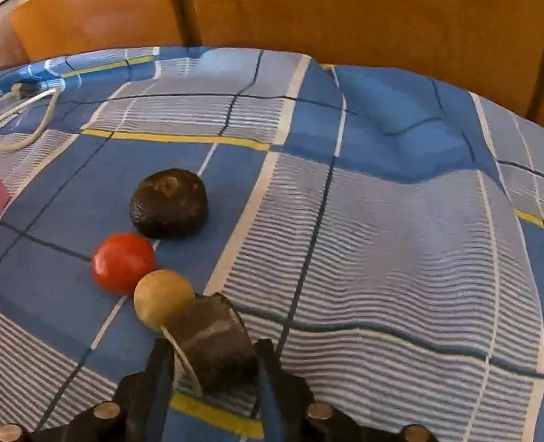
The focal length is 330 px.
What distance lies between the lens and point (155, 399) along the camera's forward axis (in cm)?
7.7

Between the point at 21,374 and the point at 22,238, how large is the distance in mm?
95

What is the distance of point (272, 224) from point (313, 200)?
2.8cm

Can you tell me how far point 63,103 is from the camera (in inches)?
11.27

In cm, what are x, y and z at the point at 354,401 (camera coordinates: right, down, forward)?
(3.4, 6.6, 10.8)

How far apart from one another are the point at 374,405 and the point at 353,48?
0.31m

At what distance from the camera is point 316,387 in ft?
0.37

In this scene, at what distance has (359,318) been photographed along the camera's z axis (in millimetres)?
131

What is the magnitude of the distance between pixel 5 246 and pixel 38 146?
117 millimetres

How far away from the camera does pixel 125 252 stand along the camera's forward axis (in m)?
0.13

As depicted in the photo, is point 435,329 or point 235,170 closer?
point 435,329

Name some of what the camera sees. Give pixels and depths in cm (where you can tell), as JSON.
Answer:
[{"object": "dark round fruit", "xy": [169, 203], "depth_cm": 15.7}, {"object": "red fruit", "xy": [122, 260], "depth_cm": 13.2}, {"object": "white cord", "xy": [10, 146]}, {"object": "small tan fruit", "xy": [163, 298], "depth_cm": 12.0}]

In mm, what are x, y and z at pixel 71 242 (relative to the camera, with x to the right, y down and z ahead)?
(-114, 10, 164)

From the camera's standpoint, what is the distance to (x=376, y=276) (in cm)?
14.5

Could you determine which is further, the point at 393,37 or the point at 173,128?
the point at 393,37

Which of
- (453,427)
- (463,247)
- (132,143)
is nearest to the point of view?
(453,427)

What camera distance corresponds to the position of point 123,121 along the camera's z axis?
0.25 metres

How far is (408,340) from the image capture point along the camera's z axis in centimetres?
12.4
